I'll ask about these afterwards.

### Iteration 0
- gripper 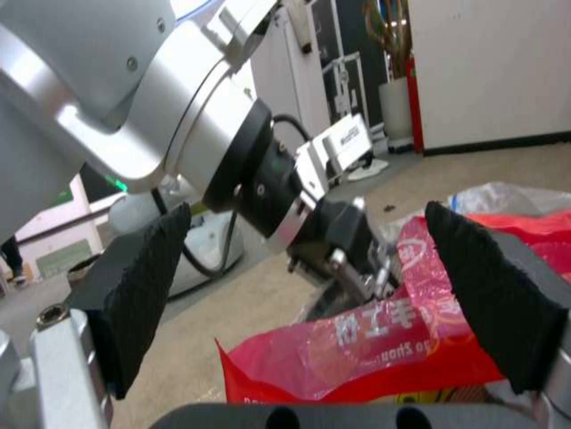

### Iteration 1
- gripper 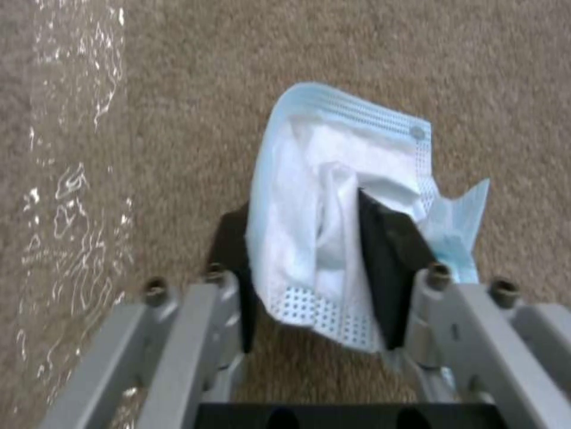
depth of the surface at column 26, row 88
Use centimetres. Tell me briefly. It's 13.2cm away.
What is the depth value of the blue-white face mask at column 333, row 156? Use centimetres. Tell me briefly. It's 12.3cm away.
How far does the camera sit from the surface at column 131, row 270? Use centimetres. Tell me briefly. That's 12.0cm.
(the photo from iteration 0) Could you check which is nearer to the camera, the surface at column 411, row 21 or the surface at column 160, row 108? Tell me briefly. The nearer one is the surface at column 160, row 108.
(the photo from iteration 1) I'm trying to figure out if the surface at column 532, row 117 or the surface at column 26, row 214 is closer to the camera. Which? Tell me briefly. The surface at column 26, row 214 sits closer.
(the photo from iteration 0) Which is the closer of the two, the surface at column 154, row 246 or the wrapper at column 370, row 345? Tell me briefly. Pretty sure it's the surface at column 154, row 246.
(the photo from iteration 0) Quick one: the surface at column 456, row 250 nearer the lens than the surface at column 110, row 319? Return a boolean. False
